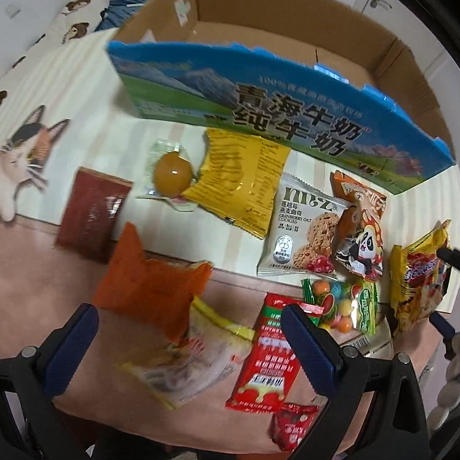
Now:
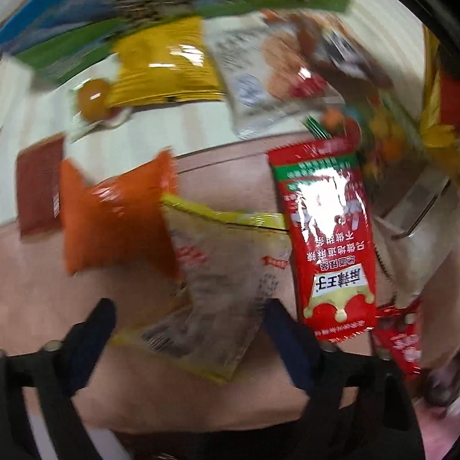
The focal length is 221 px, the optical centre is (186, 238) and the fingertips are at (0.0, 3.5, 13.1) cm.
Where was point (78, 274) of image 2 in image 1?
[102, 310]
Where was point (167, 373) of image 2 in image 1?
[134, 390]
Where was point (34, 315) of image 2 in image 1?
[36, 306]
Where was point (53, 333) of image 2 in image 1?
[46, 327]
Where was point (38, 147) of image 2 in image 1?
[103, 180]
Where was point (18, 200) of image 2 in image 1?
[65, 214]
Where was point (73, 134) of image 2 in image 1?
[140, 191]
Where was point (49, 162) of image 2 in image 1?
[109, 202]
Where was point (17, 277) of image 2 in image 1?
[34, 269]
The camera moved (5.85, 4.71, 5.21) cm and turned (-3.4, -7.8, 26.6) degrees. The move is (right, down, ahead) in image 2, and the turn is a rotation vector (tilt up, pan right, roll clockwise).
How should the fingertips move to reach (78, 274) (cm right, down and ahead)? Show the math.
Same point in image 1: (102, 310)
Lens distortion: noticeable, but triangulation still works here
With the camera's turn undone = (102, 310) rotated by (3.4, 7.8, -26.6) degrees = (171, 316)
Parallax in x = 171 - 78 = 93 px
Pixels from centre = 171 - 186 = -15 px
Depth = (focal length * move right - pixels from centre * move ahead) / parallax = (221 * 5.85 - (-15) * 5.21) / 93 = (1292.85 - (-78.15)) / 93 = 1371 / 93 = 14.7 cm
Right of the camera ≈ -7.9 cm
Down from the camera ≈ 2.7 cm
From the fingertips = (right, down, depth) - fingertips = (-7.9, 2.7, 14.7) - (0.0, 3.5, 13.1) = (-7.9, -0.8, 1.6) cm
Would the fingertips close on that exact spot? no
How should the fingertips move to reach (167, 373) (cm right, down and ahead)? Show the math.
Same point in image 1: (134, 390)
Lens distortion: too large to triangulate
Estimated depth ≈ 13.8 cm
Right of the camera ≈ -1.4 cm
Down from the camera ≈ 9.8 cm
From the fingertips = (right, down, depth) - fingertips = (-1.4, 9.8, 13.8) - (0.0, 3.5, 13.1) = (-1.4, 6.3, 0.7) cm
Would the fingertips close on that exact spot? no
